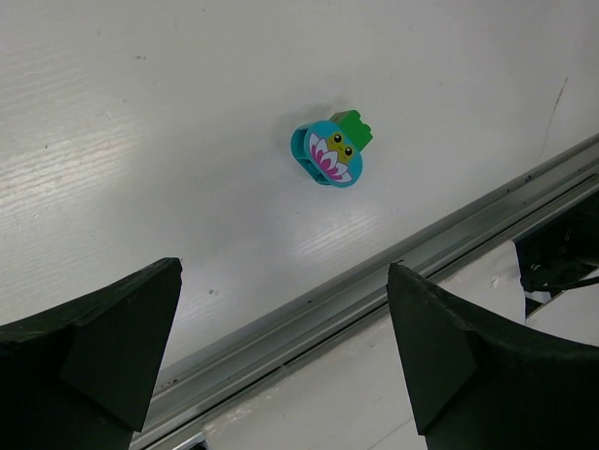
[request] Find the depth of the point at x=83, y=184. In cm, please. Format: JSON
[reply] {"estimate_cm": 28.4}
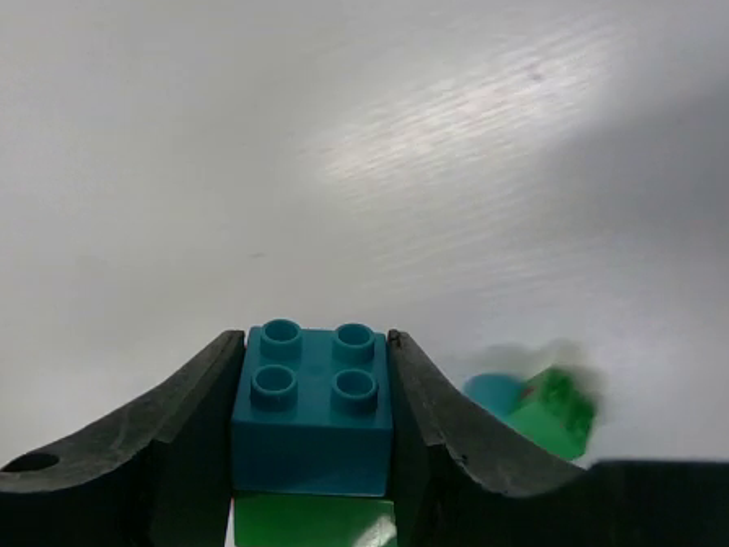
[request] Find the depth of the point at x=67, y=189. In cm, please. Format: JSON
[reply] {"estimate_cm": 39.1}
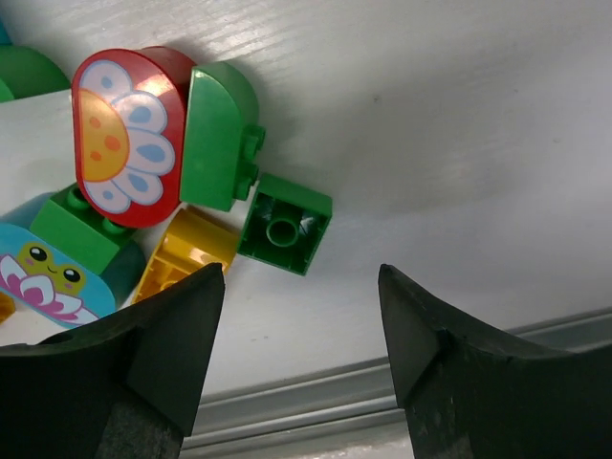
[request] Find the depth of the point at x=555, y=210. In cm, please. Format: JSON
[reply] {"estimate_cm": 16.7}
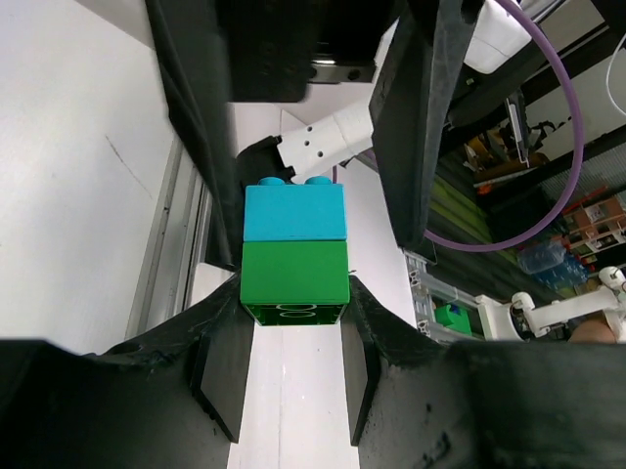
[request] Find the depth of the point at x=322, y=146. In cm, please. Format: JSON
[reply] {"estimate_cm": 46.8}
